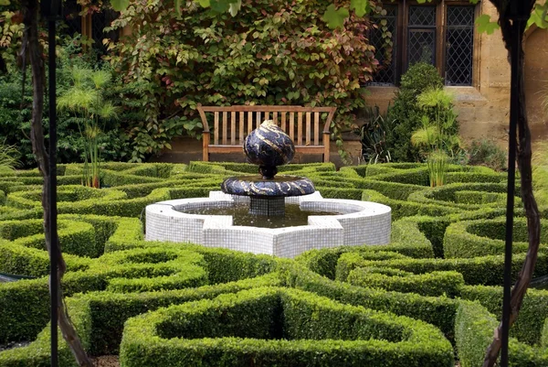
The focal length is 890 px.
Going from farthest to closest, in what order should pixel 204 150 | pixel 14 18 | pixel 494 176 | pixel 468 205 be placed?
pixel 204 150
pixel 494 176
pixel 468 205
pixel 14 18

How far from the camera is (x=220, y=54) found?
50.0ft

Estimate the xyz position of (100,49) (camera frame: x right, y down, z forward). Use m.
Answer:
(-3.14, -2.42, 16.25)

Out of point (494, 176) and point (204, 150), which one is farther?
point (204, 150)

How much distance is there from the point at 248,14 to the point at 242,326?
10855 millimetres

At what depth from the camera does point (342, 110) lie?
15391 millimetres

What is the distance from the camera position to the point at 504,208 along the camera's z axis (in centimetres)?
888

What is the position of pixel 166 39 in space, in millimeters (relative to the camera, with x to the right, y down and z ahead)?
(-1824, -2437, 15203)

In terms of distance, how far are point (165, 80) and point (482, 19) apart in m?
11.8

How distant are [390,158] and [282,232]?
316 inches

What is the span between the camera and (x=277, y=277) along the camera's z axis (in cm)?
611

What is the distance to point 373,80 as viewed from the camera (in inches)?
650

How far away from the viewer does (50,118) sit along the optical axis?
11.7ft

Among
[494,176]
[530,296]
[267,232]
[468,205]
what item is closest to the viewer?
[530,296]

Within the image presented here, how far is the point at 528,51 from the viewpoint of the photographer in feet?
53.0

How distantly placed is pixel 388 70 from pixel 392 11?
1.08 meters

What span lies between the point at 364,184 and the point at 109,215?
3427mm

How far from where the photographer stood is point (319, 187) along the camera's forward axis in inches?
407

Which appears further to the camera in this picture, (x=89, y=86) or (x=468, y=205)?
(x=89, y=86)

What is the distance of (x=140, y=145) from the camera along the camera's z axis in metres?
15.0

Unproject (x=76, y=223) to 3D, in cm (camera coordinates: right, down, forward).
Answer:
(-173, 35, 783)

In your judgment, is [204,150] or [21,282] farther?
[204,150]

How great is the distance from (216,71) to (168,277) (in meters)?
9.32
